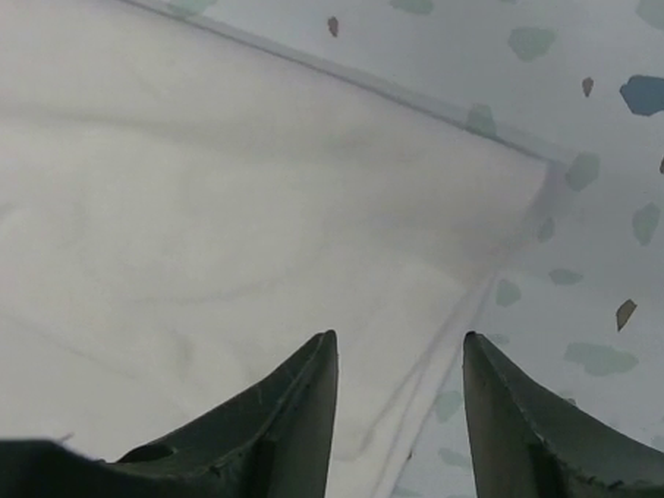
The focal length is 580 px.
Operator: From the tips of the fingers, how far forward along the approach axis is the cloth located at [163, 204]?
Robot: Looking down the gripper's axis, the fingertips are behind the cloth by 0.057m.
Operator: quick check: the cloth left or right of the tool tip
Robot: To line up with the cloth, the gripper must shift left.
